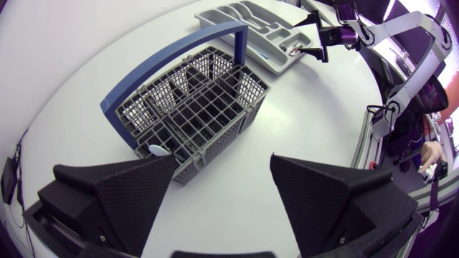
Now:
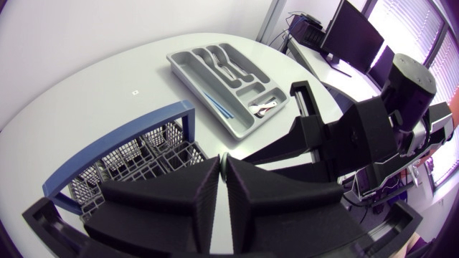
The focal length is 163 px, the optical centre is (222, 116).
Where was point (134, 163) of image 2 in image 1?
[192, 86]
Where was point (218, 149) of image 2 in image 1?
hidden
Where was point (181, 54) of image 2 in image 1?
[207, 12]
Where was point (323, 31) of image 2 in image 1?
out of view
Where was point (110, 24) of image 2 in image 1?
out of view
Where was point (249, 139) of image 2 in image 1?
[286, 75]
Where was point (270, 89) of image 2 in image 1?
[295, 34]
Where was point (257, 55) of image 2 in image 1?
[275, 8]
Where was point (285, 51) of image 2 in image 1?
[299, 6]
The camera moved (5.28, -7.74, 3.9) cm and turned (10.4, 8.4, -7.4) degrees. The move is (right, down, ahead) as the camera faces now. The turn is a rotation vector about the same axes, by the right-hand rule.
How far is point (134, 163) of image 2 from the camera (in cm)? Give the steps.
In image 1: (192, 86)
Lens distortion: too large to triangulate
Depth by eye ≈ 20.2 cm
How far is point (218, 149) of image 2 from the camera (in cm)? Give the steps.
In image 1: hidden, so can't triangulate
Depth by eye ≈ 39.1 cm
